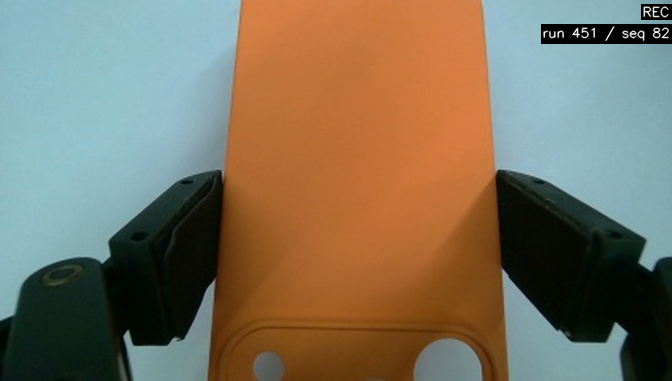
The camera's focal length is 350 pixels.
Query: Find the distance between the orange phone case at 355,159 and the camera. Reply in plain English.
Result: The range from the camera to the orange phone case at 355,159 is 9.0 centimeters.
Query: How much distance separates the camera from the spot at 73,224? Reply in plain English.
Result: Relative to the camera, the spot at 73,224 sits at a depth of 13.5 centimeters.
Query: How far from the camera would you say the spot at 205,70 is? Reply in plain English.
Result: In this image, the depth of the spot at 205,70 is roughly 15.1 centimeters.
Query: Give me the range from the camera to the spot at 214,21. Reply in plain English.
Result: Judging by eye, the spot at 214,21 is 15.6 centimeters from the camera.
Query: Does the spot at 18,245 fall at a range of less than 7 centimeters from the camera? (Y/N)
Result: N.
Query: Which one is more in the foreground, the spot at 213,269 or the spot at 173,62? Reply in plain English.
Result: Of the two, the spot at 213,269 and the spot at 173,62, the one nearest the camera is the spot at 213,269.
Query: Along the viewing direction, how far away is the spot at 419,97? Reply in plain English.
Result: The camera is separated from the spot at 419,97 by 9.3 centimeters.
